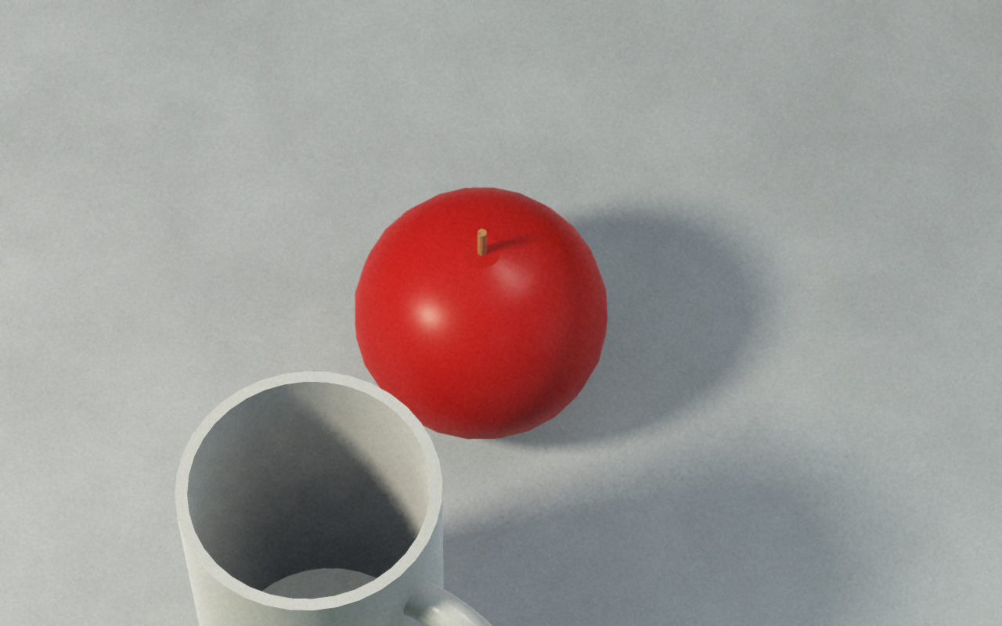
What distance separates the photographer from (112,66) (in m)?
0.861

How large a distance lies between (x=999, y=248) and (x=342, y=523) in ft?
0.759

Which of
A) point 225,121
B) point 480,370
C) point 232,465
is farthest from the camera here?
point 225,121

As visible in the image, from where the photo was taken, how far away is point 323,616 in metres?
0.645

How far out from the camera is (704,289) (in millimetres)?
822

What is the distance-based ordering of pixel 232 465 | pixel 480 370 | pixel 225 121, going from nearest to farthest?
pixel 232 465, pixel 480 370, pixel 225 121

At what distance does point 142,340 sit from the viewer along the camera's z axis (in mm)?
810

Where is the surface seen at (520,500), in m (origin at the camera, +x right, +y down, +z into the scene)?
(0.006, 0.055, 0.784)

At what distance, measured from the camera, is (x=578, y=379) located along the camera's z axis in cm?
76.3

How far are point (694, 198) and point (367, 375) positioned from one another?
0.120m

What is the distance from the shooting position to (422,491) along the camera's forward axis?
0.685 m

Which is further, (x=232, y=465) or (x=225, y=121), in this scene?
(x=225, y=121)

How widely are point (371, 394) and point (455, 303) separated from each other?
78 mm

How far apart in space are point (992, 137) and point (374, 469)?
0.258 meters

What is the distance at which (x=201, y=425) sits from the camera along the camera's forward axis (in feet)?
2.185

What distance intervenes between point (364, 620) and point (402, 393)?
11.7cm

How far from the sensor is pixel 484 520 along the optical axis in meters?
0.781

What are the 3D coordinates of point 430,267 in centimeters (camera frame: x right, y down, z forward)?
(-2.0, -1.3, 74.7)

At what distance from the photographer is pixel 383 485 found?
28.00 inches

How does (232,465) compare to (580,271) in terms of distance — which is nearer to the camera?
(232,465)

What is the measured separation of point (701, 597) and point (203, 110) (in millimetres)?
227

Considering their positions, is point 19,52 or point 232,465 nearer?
point 232,465

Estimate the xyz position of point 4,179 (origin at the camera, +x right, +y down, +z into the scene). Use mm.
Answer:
(-156, -42, 839)
